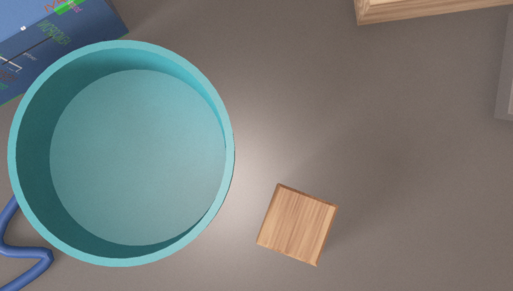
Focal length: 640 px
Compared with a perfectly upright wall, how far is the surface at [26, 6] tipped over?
approx. 90°

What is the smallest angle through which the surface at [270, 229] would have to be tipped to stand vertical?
approx. 90°

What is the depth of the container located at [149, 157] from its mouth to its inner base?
approx. 42 mm

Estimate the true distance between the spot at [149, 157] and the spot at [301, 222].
approx. 87 mm

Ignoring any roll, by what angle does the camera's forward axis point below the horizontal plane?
approx. 86°

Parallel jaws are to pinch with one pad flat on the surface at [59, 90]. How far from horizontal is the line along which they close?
approx. 3°

